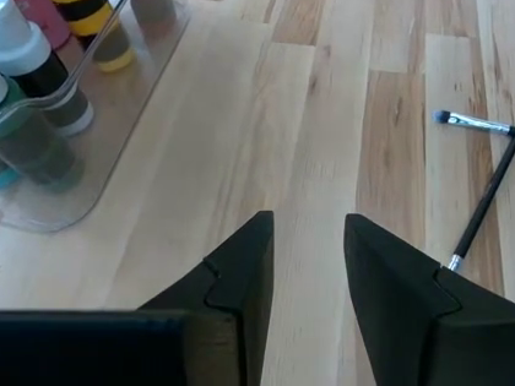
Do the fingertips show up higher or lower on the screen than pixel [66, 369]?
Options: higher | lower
higher
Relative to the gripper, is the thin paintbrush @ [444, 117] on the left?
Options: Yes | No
No
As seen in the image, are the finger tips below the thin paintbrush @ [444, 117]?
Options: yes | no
yes
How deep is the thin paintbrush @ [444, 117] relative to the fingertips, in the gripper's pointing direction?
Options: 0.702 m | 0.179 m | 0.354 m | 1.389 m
0.179 m
